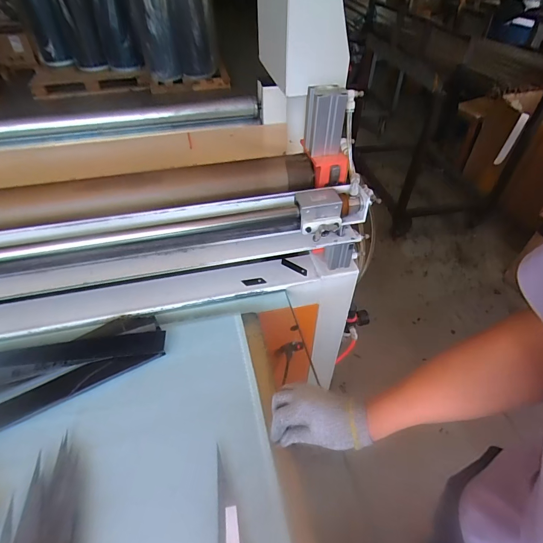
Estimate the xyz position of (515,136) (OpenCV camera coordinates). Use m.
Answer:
(1.546, -0.856, 2.170)

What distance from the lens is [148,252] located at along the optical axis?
0.57 m

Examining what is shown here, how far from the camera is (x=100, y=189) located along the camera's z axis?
0.60 m

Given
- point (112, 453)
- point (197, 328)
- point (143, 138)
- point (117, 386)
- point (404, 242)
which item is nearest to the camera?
point (112, 453)

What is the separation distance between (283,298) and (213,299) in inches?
5.59

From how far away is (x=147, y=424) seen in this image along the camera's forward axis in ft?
1.65

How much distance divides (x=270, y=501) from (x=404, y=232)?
188.0 centimetres

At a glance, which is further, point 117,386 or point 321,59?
point 321,59

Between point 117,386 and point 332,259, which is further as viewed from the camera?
point 332,259

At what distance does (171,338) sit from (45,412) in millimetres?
209

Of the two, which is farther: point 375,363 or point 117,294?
point 375,363

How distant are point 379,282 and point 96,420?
4.516ft

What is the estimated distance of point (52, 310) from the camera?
65.1 cm

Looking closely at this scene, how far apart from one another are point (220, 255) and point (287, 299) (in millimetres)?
184

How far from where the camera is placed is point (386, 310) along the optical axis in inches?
62.58

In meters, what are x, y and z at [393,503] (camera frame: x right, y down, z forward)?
(0.380, 0.720, 1.066)

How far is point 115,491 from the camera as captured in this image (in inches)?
17.09

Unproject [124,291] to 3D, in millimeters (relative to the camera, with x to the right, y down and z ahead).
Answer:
(-291, 39, 678)

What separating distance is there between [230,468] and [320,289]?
379 millimetres

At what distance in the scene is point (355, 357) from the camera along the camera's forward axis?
1.48 m

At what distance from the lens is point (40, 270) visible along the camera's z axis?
0.55 meters

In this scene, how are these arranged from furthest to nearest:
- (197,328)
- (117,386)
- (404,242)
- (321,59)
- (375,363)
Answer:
1. (404,242)
2. (375,363)
3. (321,59)
4. (197,328)
5. (117,386)

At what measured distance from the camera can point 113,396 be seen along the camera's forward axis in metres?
0.53
